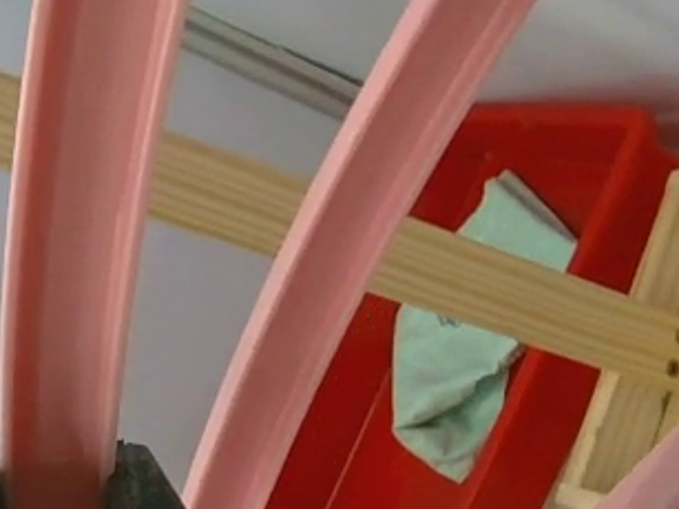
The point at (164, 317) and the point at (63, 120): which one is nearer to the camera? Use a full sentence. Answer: Depth-wise, of the point at (164, 317) and the point at (63, 120), the nearer is the point at (63, 120).
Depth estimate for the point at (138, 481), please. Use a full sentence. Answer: Measured from the camera, the point at (138, 481) is 115 mm away.
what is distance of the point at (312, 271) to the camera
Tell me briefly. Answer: The point at (312, 271) is at a depth of 152 mm.
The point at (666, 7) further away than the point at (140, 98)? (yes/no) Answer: yes
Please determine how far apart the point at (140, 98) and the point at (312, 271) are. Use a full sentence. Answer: The straight-line distance between the point at (140, 98) and the point at (312, 271) is 48 mm.
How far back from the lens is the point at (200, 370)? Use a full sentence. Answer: The point at (200, 370) has a depth from the camera of 930 mm.
